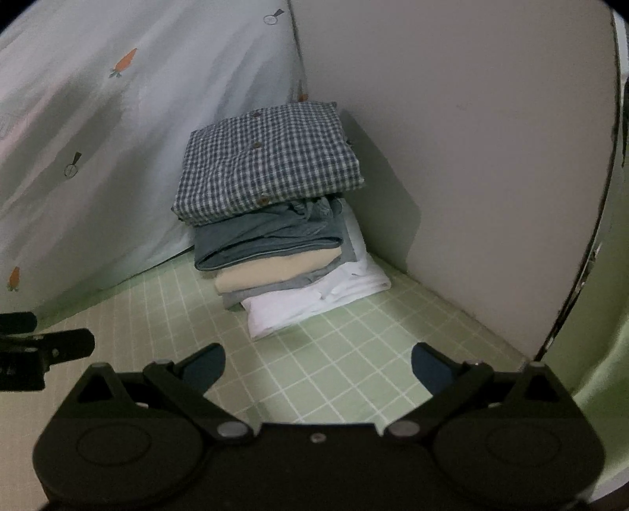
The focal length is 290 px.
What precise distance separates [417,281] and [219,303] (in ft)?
1.12

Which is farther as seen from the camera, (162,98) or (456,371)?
(162,98)

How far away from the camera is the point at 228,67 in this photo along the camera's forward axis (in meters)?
0.41

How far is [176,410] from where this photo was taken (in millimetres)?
62

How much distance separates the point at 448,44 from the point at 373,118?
0.586 feet

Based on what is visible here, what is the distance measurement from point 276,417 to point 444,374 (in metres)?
0.27

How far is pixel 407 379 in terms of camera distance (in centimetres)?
33.4

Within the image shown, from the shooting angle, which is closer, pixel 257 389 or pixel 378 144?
pixel 257 389

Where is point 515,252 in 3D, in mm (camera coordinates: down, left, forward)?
(-22, -230, 287)

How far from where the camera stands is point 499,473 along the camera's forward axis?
3.6 centimetres

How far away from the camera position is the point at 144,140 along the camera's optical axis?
41.5cm

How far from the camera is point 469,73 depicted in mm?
230

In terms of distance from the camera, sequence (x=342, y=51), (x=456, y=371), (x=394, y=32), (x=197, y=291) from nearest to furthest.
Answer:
1. (x=456, y=371)
2. (x=394, y=32)
3. (x=342, y=51)
4. (x=197, y=291)

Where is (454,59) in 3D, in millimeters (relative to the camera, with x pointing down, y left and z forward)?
(-234, -149, 234)

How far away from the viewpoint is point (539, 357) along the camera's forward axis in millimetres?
299

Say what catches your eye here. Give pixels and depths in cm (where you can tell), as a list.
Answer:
- plain wall [472, 137]: 27.2 cm
- blue-grey garment [267, 239]: 40.2 cm
- blue-and-white checked shirt [267, 164]

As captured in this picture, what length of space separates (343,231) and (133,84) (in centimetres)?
44.2

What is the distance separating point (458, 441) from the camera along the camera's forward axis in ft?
0.15
